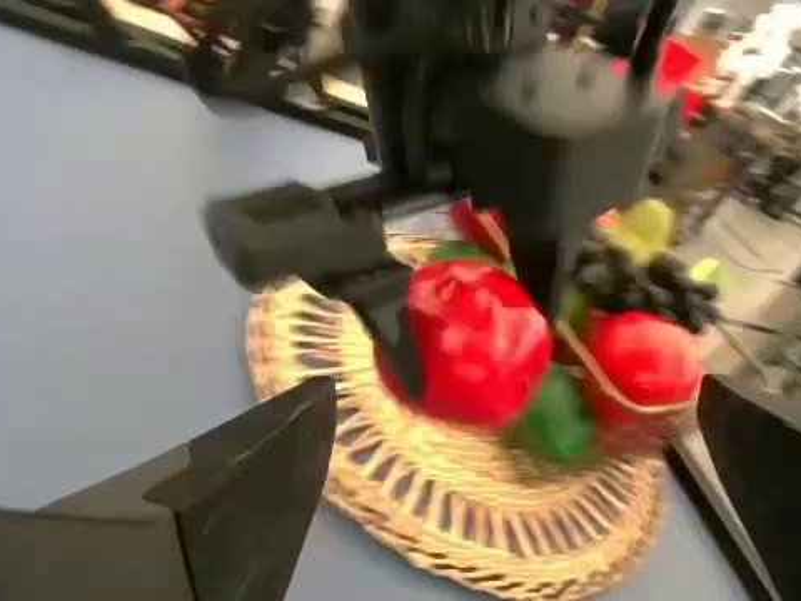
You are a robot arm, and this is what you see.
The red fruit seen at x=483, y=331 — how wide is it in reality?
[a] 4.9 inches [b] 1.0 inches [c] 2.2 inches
c
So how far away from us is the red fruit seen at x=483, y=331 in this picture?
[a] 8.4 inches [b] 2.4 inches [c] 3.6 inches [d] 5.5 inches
a
